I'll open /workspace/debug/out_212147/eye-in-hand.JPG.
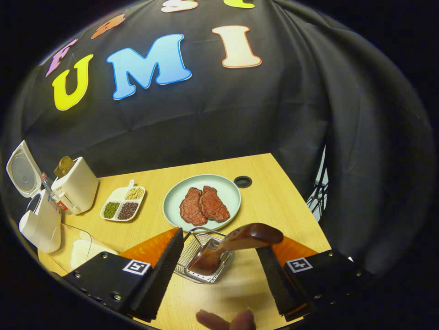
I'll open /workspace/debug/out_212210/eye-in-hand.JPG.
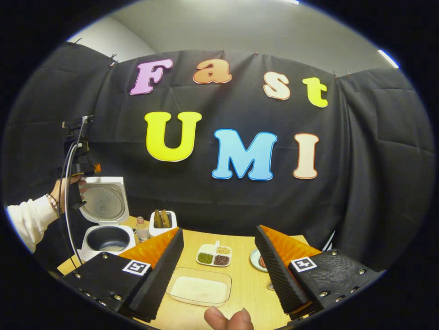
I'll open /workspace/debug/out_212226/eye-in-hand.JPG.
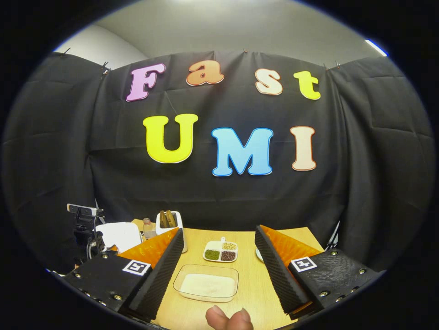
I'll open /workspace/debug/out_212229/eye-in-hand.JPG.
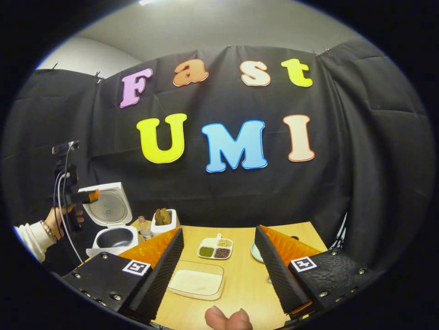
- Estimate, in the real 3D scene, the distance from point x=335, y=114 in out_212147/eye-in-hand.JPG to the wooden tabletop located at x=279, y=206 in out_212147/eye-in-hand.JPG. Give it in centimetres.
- My estimate is 47.8cm.
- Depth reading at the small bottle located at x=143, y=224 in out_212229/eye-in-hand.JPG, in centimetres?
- Approximately 54.9cm.
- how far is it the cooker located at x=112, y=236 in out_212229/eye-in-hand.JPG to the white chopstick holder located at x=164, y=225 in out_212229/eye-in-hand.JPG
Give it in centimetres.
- 29.9cm
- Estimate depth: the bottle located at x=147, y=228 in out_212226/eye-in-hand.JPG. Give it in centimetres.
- 52.0cm or so.
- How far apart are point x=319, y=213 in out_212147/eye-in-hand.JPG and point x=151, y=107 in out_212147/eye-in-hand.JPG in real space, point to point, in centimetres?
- It's about 121.7cm.
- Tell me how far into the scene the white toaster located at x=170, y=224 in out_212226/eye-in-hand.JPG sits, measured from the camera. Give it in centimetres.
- Maybe 57.4cm.
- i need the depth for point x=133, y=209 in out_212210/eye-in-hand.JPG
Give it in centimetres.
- Roughly 81.1cm from the viewpoint.
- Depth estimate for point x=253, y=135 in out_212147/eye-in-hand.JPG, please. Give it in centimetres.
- 61.9cm.
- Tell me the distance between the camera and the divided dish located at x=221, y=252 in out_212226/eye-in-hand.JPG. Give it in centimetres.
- It's about 58.4cm away.
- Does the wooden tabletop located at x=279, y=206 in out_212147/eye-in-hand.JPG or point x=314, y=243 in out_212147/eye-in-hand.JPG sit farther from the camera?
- Looks like the wooden tabletop located at x=279, y=206 in out_212147/eye-in-hand.JPG.
